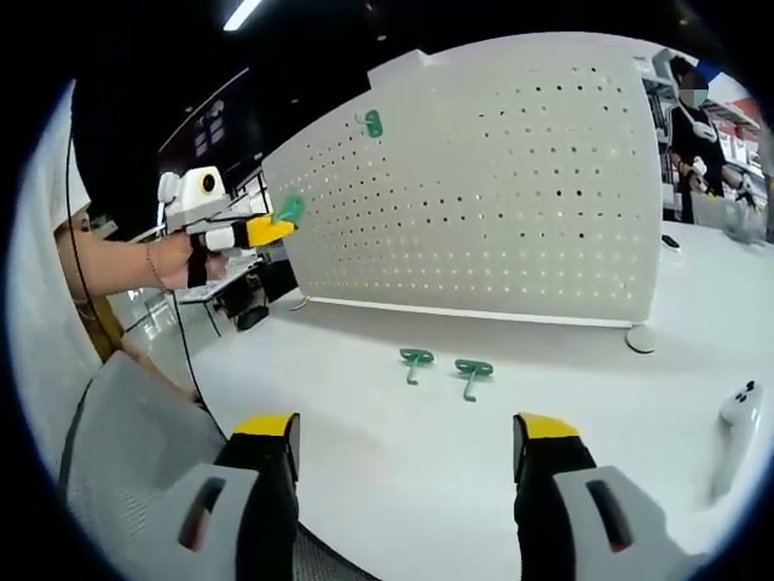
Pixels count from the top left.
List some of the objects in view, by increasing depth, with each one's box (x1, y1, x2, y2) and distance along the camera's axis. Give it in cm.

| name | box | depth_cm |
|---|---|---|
| white pegboard | [264, 36, 660, 322] | 26.0 |
| black computer mouse | [236, 306, 268, 330] | 56.1 |

